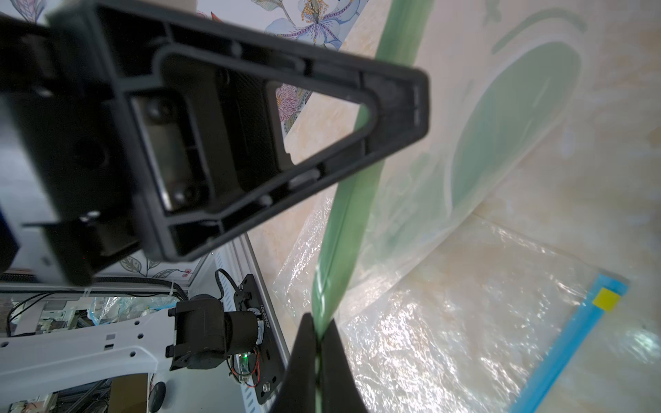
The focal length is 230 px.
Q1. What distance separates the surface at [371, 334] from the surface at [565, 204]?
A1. Approximately 9.1 inches

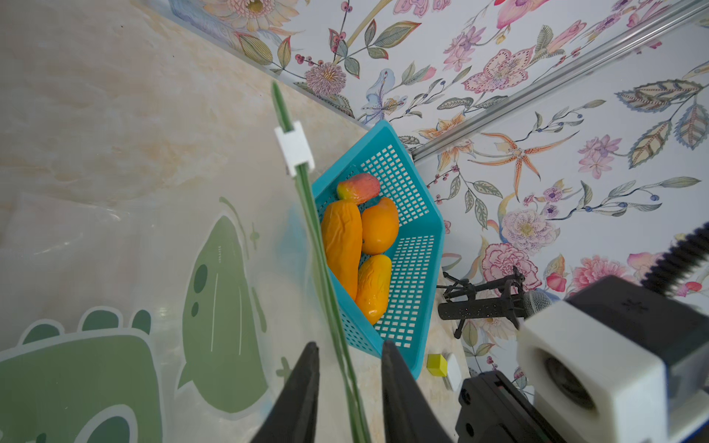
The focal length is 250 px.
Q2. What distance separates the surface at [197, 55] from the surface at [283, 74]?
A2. Approximately 6.9 inches

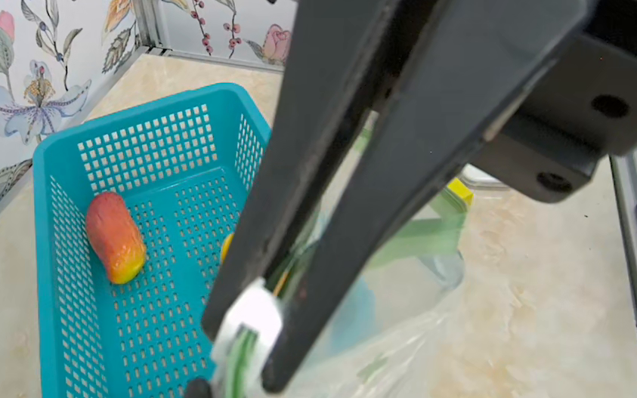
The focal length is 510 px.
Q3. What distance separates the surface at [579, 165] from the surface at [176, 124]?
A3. Approximately 21.5 inches

